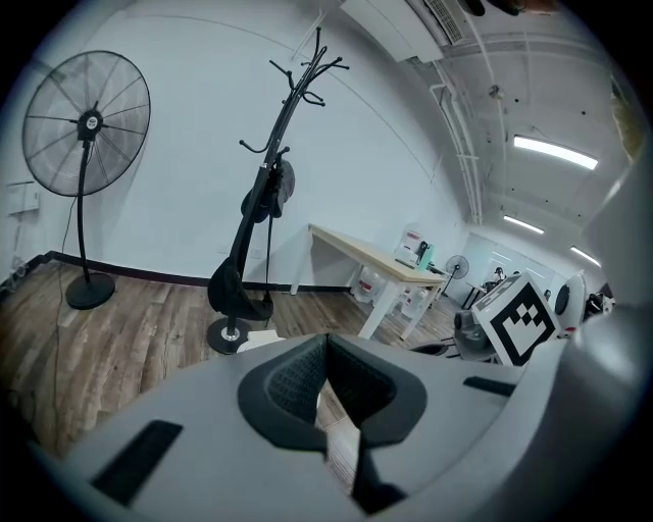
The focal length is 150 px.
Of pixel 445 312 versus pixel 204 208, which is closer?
pixel 204 208

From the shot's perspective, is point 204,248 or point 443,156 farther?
point 443,156

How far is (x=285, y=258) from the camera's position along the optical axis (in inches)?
58.34

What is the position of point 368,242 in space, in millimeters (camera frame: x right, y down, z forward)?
(581, -215, 2023)

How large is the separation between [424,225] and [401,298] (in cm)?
155.4

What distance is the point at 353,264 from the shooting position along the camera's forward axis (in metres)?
2.058

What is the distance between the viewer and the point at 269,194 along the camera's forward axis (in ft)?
2.213

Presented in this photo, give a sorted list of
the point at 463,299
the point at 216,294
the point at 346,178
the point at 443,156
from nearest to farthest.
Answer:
the point at 216,294 → the point at 346,178 → the point at 443,156 → the point at 463,299

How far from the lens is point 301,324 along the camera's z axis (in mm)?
1242

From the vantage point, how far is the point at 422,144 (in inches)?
73.42

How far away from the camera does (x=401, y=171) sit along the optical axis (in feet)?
6.062

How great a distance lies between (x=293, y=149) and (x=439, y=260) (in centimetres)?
479.9

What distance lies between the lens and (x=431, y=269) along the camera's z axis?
120.79 inches

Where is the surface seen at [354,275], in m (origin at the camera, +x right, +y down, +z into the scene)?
(0.413, 0.252, 2.165)

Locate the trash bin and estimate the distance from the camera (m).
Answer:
(255, 340), 0.485 m

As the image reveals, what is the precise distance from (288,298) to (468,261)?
6.464m

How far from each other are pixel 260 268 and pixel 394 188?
6.312 ft

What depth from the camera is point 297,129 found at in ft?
3.462
